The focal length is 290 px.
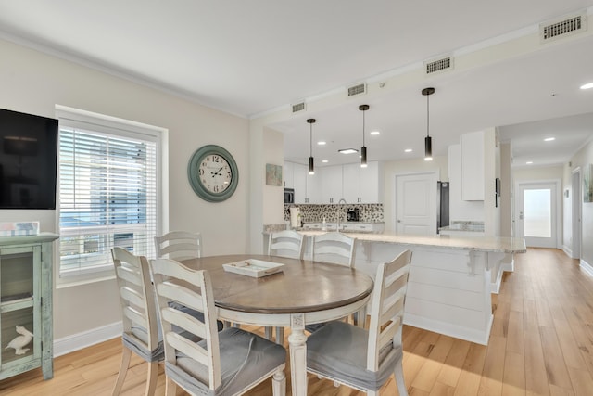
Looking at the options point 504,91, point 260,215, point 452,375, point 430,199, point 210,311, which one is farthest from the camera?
point 430,199

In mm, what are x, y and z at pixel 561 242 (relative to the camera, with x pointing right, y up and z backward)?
(7423, -1244, -8219)

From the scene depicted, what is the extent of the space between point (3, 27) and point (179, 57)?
1.14m

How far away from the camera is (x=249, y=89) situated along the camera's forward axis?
10.1ft

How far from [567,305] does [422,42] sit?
148 inches

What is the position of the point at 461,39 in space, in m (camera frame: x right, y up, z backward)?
(1.21, 1.16, -2.15)

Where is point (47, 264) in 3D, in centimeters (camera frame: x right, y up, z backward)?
(-177, -47, -209)

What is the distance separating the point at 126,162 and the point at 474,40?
322 centimetres

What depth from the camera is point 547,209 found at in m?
8.51

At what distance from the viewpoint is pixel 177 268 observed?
4.19 ft

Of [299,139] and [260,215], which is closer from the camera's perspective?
[260,215]

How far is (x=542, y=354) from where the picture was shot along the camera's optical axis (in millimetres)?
2406

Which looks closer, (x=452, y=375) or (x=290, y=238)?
(x=452, y=375)

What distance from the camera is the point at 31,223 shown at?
2.09 metres

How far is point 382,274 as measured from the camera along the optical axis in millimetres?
1289

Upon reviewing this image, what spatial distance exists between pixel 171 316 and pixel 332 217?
20.9 feet

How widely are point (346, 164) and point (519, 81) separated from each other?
4587 mm

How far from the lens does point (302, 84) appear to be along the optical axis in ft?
9.76

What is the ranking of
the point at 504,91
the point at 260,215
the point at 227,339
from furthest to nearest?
the point at 260,215, the point at 504,91, the point at 227,339

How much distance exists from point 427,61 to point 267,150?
7.03ft

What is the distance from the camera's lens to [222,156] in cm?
366

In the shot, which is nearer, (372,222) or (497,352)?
(497,352)

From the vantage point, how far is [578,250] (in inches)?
262
